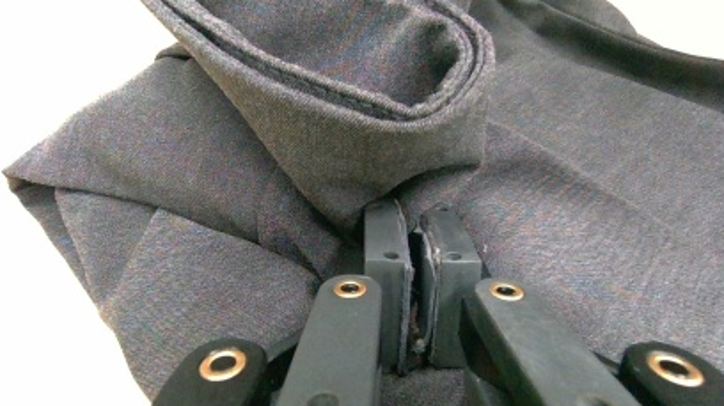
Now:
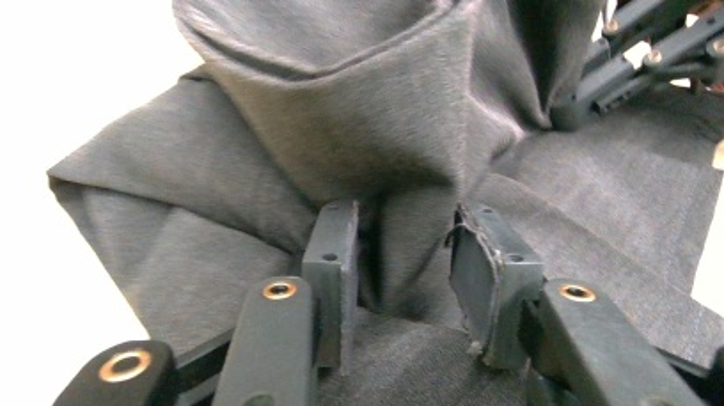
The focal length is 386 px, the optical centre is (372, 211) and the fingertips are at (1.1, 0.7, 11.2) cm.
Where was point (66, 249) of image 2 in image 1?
[32, 259]
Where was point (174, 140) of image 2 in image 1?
[159, 137]
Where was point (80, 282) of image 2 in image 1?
[49, 297]
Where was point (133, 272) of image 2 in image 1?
[113, 281]
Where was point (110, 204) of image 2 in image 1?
[81, 204]
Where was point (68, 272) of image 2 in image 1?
[34, 285]
